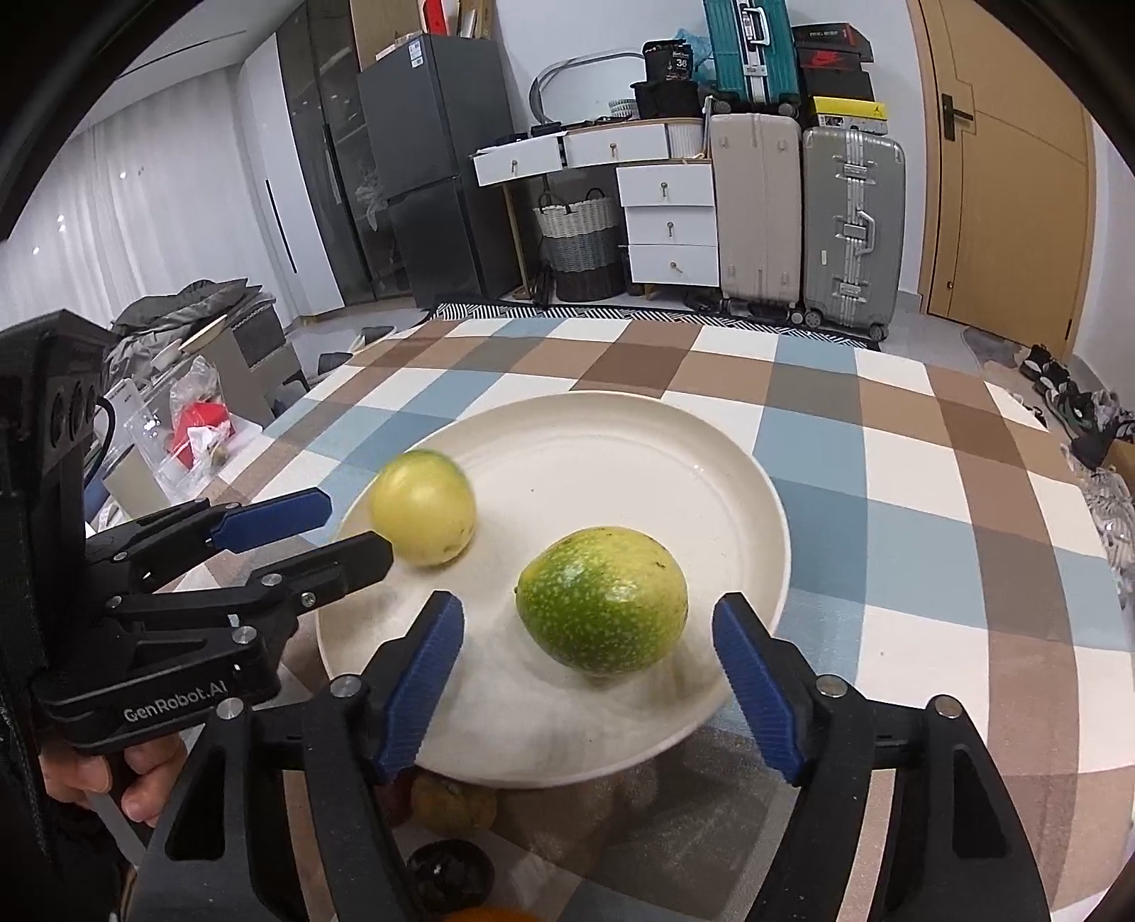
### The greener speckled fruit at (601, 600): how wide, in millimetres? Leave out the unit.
48

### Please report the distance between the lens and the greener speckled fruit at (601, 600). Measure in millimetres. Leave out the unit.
117

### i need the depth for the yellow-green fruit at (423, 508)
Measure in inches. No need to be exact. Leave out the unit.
7

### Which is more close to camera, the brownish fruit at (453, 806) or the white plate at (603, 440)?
brownish fruit

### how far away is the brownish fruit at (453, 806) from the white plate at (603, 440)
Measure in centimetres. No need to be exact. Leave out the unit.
18

